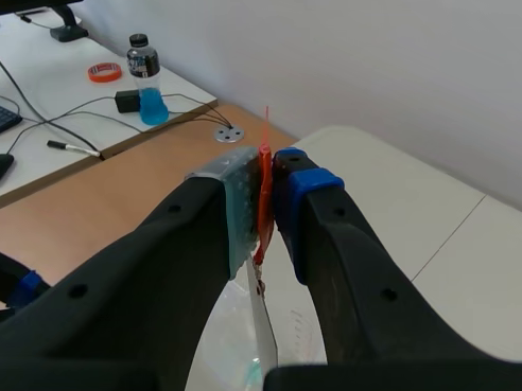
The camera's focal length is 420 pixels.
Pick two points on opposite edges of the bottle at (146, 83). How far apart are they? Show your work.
True span ≈ 22.9 cm
Edge pixels: (138, 34), (154, 124)
Span in the image = √((154 − 138)² + (124 − 34)²) = 91 px
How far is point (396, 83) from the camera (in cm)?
76.3
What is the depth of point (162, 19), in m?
1.225
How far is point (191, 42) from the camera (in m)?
1.177
